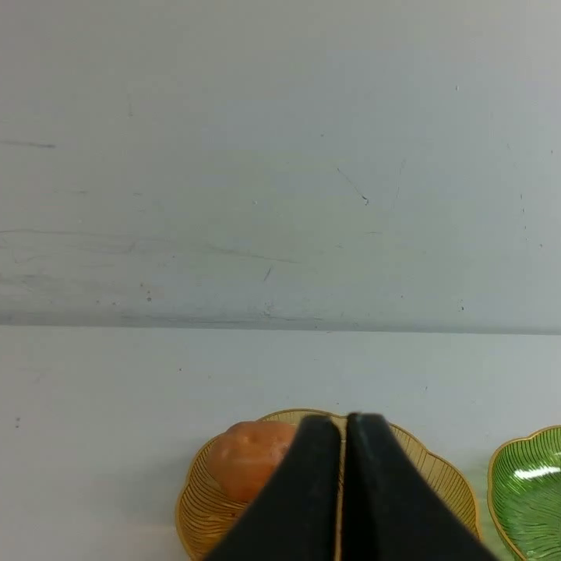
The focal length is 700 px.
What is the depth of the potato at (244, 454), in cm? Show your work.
Actual size ≈ 6.8 cm
Opposite edges: (221, 489), (267, 421)
Apparent size = √((267 - 221)² + (489 - 421)²) = 82 px
Distance from the camera = focal length · actual size / apparent size = 700 · 6.8 / 82 = 58.0 cm
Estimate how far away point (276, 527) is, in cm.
8.0
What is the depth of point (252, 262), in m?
0.863
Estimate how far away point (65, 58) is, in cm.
72.0
